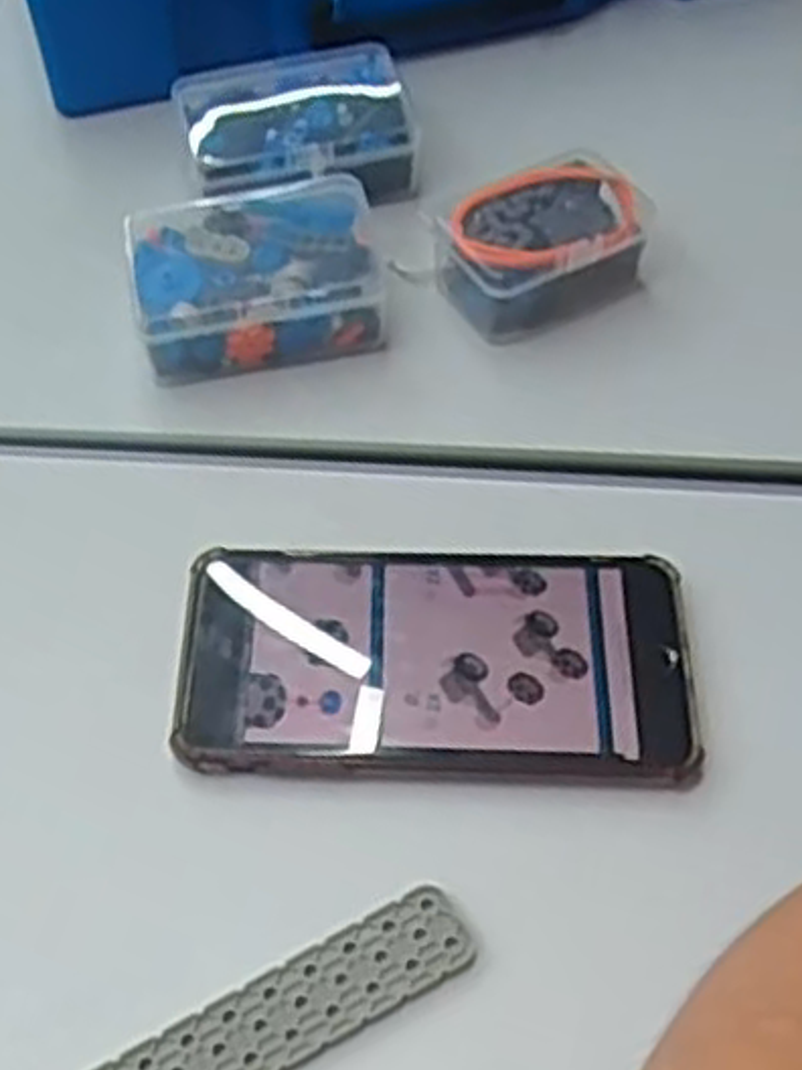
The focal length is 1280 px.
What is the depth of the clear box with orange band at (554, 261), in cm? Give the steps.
Edges: (438, 286), (644, 207)
Actual span ≈ 8.6 cm
Span in the image = √((644 - 438)² + (286 - 207)²) = 221 px
Distance = focal length · actual span / span in the image = 1280 · 8.6 / 221 = 49.8 cm
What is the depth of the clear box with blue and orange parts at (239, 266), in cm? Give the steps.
Edges: (132, 301), (379, 256)
Actual span ≈ 9.8 cm
Span in the image = √((379 - 132)² + (301 - 256)²) = 251 px
Distance = focal length · actual span / span in the image = 1280 · 9.8 / 251 = 50.0 cm
